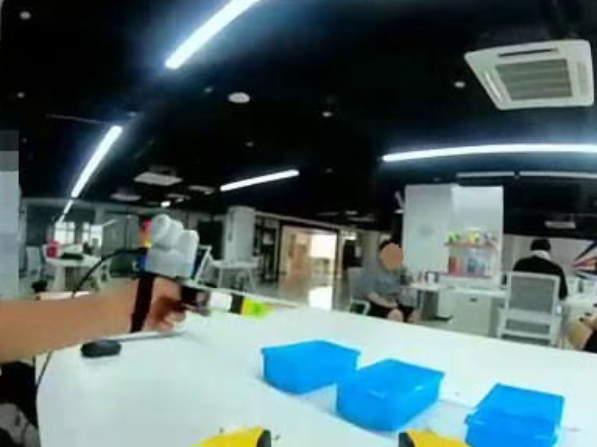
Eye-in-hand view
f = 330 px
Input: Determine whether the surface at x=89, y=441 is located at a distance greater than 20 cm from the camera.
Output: Yep
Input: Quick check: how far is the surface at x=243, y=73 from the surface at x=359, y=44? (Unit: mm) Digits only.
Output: 1160
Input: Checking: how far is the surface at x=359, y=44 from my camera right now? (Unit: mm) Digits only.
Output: 2354
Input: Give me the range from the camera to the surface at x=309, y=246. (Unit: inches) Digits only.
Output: 190.3
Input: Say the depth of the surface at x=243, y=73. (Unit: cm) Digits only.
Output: 295.7
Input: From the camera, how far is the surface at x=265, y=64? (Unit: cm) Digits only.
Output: 278.3
